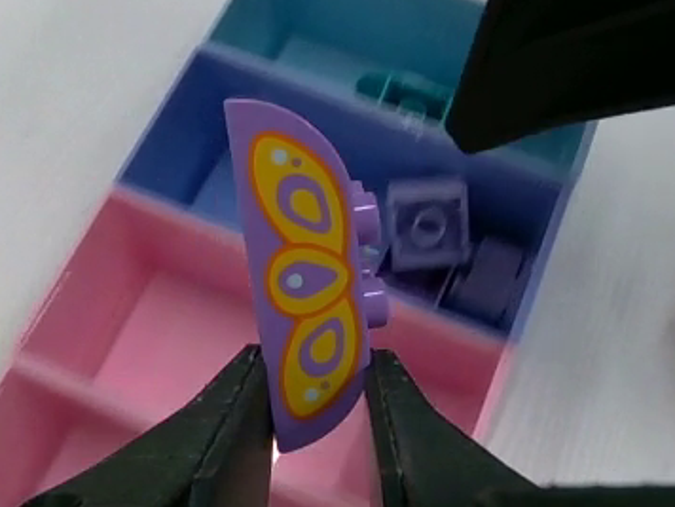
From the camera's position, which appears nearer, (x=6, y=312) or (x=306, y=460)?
(x=306, y=460)

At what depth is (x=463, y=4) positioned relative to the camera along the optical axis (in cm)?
33.7

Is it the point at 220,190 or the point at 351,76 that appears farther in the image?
the point at 351,76

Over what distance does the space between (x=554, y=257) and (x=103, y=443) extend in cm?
22.4

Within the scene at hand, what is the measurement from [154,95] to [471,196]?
0.179 metres

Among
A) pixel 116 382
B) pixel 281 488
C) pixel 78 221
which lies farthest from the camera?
pixel 78 221

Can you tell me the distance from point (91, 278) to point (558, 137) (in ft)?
0.708

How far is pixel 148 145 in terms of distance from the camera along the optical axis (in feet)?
0.995

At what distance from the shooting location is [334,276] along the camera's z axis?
0.419 ft

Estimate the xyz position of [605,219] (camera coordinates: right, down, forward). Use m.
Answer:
(0.133, -0.017, 0.367)

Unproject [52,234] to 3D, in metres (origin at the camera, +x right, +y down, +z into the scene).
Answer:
(-0.138, -0.009, 0.360)

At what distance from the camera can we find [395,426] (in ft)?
0.324

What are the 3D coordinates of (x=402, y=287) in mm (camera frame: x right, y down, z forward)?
(29, 15, 327)

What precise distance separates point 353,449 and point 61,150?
20.9 cm

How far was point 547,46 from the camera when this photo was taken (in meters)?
0.177

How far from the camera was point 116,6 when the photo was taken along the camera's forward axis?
416mm

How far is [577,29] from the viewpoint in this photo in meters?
0.171

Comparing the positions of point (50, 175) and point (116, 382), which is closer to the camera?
point (116, 382)

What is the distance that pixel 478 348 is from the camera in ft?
0.871

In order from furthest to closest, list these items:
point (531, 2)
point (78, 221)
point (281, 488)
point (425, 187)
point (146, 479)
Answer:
1. point (78, 221)
2. point (425, 187)
3. point (281, 488)
4. point (531, 2)
5. point (146, 479)

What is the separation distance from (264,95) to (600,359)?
192 millimetres

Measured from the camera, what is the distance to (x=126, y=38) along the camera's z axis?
407 millimetres
